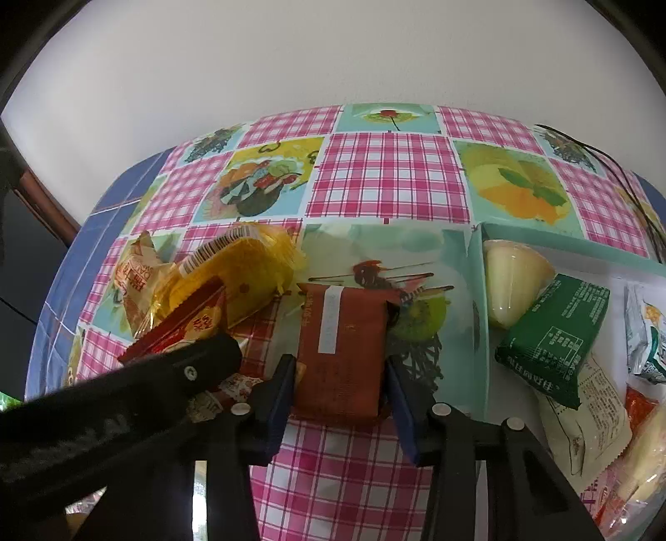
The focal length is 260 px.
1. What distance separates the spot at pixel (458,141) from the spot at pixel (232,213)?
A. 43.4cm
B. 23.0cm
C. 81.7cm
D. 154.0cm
B. 23.0cm
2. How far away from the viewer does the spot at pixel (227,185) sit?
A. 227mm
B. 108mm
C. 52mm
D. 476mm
A. 227mm
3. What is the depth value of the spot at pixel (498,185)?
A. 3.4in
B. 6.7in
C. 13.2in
B. 6.7in
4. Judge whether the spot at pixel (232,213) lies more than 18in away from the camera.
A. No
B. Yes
A. No
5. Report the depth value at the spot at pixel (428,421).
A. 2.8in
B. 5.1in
A. 2.8in
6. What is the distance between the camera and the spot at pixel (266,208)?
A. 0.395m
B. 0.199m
B. 0.199m
